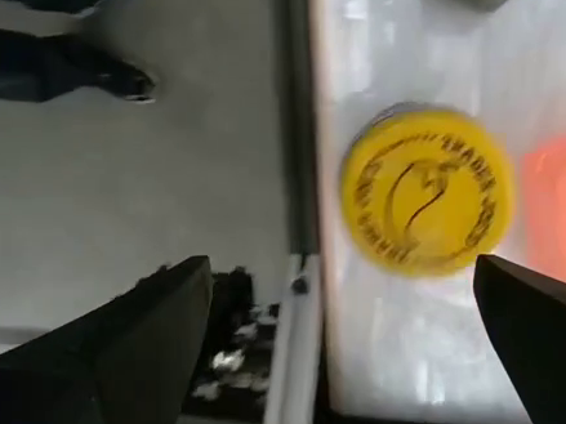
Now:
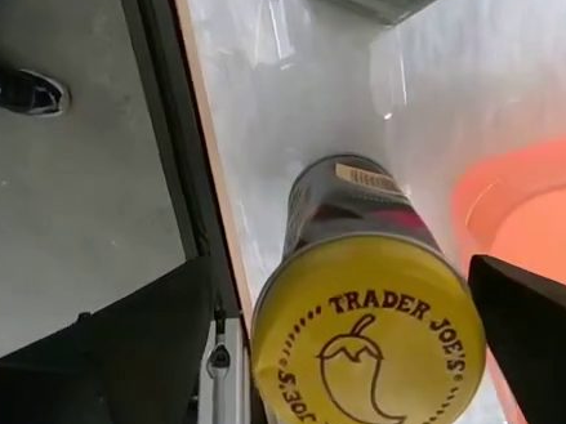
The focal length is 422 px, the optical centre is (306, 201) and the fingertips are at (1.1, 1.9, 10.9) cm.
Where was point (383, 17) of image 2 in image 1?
[483, 1]
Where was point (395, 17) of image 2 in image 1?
[493, 4]
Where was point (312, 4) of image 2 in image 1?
out of view
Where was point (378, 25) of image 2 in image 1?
[476, 11]
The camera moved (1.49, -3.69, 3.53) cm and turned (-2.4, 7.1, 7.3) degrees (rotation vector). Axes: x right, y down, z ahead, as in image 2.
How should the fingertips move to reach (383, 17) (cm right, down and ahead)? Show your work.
Match in image 1: (483, 1)
Lens distortion: small
With the camera's turn undone = (483, 1) rotated by (2.4, -7.1, -7.3) degrees = (401, -30)
Parallax in y = -30 - 17 = -47 px
Pixels from centre = -30 - 201 = -231 px
Depth = (focal length · move down - pixels from centre · move ahead) / parallax = (422 · (-3.69) - (-231) · 3.53) / (-47) = (-1557.18 - (-815.43)) / (-47) = -741.75 / (-47) = 15.8 cm
Right of the camera = (x - centre x) · depth / focal length = (383 - 306) · 15.8 / 422 = 2.9 cm
Down from the camera = (y - centre y) · depth / focal length = (17 - 201) · 15.8 / 422 = -6.9 cm
Offset = (right, down, depth) - fingertips = (2.9, -6.9, 15.8) - (1.1, 1.9, 10.9) = (1.8, -8.8, 4.9) cm
Between the fingers? no
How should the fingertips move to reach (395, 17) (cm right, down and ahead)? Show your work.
Match in image 1: (493, 4)
Lens distortion: small
With the camera's turn undone = (493, 4) rotated by (2.4, -7.1, -7.3) degrees = (410, -28)
Parallax in y = -28 - 17 = -45 px
Pixels from centre = -28 - 201 = -229 px
Depth = (focal length · move down - pixels from centre · move ahead) / parallax = (422 · (-3.69) - (-229) · 3.53) / (-45) = (-1557.18 - (-808.37)) / (-45) = -748.81 / (-45) = 16.6 cm
Right of the camera = (x - centre x) · depth / focal length = (395 - 306) · 16.6 / 422 = 3.5 cm
Down from the camera = (y - centre y) · depth / focal length = (17 - 201) · 16.6 / 422 = -7.2 cm
Offset = (right, down, depth) - fingertips = (3.5, -7.2, 16.6) - (1.1, 1.9, 10.9) = (2.4, -9.1, 5.7) cm
Between the fingers? no
